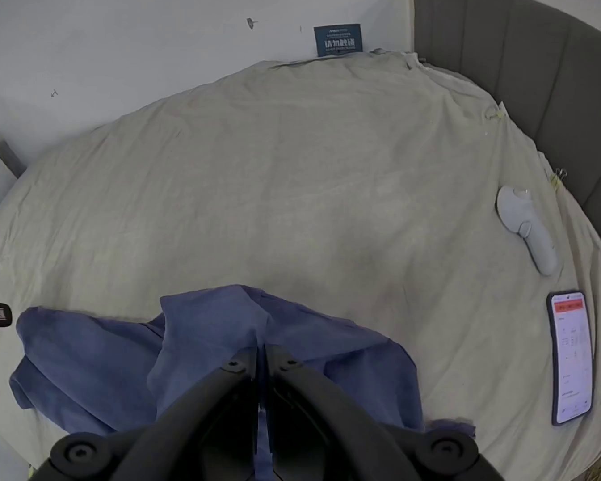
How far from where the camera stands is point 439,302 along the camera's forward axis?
24.6cm

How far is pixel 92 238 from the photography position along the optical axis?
36.7 cm

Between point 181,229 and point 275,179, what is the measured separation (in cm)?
16.1

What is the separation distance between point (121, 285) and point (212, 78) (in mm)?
880

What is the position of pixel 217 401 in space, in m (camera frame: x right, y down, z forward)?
(-0.023, 0.049, 0.063)

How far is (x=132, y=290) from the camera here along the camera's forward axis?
0.30 meters

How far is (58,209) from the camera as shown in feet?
1.49

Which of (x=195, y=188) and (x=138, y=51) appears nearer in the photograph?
(x=195, y=188)

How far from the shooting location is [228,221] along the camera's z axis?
0.34m

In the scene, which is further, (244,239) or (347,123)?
(347,123)

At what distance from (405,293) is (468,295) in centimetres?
7.6

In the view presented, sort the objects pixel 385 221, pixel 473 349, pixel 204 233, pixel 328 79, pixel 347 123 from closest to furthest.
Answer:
pixel 473 349
pixel 385 221
pixel 204 233
pixel 347 123
pixel 328 79

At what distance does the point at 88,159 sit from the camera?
589 mm

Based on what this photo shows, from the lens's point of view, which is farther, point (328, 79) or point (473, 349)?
point (328, 79)

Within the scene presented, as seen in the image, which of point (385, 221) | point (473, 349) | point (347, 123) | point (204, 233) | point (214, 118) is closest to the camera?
point (473, 349)

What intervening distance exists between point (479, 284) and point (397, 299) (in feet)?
0.34

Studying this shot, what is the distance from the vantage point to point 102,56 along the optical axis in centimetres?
62.1

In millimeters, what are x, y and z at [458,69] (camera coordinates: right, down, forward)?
(434, -441, 493)

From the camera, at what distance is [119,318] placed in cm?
27.6

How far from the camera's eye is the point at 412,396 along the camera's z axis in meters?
0.19

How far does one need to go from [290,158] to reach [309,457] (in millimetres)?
392

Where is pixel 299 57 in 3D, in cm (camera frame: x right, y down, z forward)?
(1.7, -68.9, 80.3)

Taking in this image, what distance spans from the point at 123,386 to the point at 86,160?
0.75 meters
